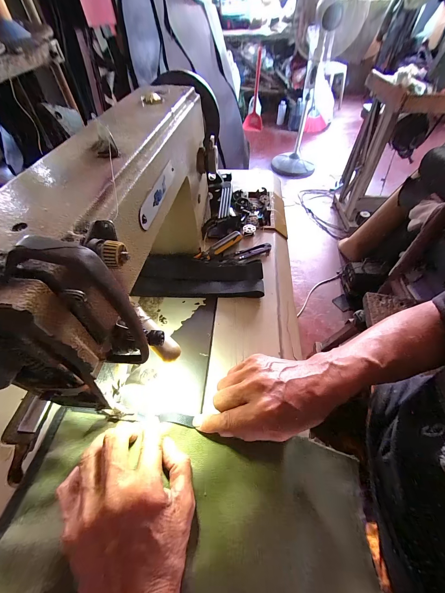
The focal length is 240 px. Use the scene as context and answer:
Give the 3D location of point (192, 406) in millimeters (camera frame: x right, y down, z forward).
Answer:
(-34, 124, 272)

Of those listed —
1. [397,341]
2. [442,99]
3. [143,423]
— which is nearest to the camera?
[143,423]

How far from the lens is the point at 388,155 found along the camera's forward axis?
5.284ft

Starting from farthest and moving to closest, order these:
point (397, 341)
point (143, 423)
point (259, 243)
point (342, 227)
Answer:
point (342, 227), point (259, 243), point (397, 341), point (143, 423)

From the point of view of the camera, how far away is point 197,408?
0.888 feet

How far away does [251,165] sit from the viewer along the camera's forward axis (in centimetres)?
254.1

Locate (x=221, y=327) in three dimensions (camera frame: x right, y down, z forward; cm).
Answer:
(-0.1, 4.3, 34.1)

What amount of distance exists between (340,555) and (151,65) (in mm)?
1115

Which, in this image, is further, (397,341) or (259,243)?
(259,243)

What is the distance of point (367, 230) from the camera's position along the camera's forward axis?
4.680ft

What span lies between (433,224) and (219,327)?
0.892 meters

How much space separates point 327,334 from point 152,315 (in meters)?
1.022

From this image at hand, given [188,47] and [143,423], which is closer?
[143,423]

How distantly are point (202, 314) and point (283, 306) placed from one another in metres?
0.125

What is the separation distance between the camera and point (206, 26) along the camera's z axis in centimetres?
94.9

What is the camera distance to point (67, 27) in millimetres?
548

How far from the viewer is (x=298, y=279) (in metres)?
1.457

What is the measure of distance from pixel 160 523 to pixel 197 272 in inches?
11.75

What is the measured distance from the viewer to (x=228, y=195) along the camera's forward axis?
18.20 inches

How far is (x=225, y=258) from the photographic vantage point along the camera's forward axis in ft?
1.394

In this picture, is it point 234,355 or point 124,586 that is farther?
point 234,355

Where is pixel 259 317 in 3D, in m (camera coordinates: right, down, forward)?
(0.054, 0.030, 0.351)

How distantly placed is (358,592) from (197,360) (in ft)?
0.798
